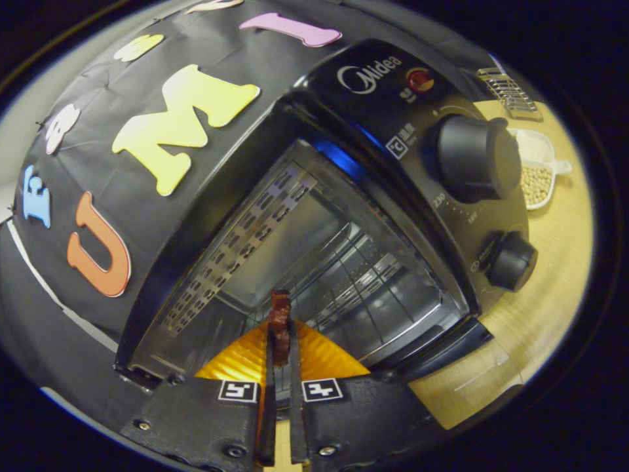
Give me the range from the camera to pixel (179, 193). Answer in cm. around 38.6 cm
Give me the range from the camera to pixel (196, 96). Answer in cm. around 33.6 cm
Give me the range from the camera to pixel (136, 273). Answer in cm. around 39.6 cm
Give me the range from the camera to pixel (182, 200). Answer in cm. around 39.0 cm
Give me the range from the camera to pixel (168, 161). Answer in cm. around 36.5 cm
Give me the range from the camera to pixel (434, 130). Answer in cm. around 5.2 cm
